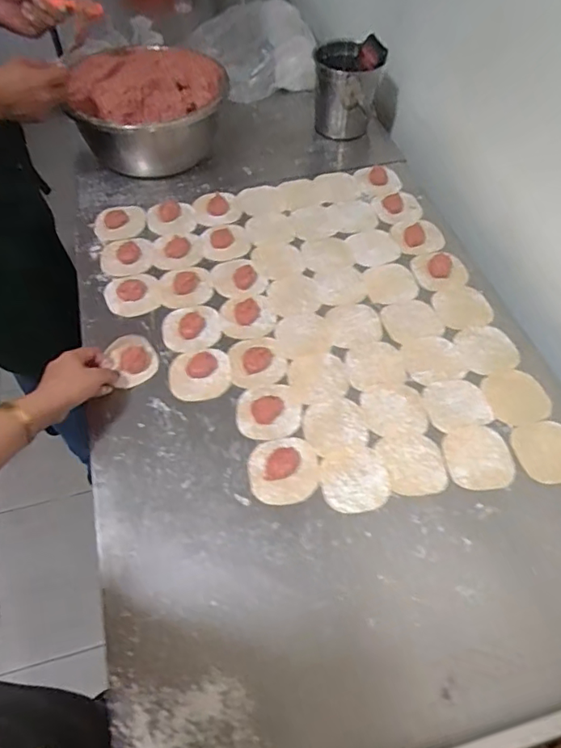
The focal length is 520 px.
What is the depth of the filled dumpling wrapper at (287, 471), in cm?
60.6
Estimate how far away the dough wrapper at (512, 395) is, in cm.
67.2
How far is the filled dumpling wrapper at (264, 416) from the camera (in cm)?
65.7
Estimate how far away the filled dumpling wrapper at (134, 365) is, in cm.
67.4
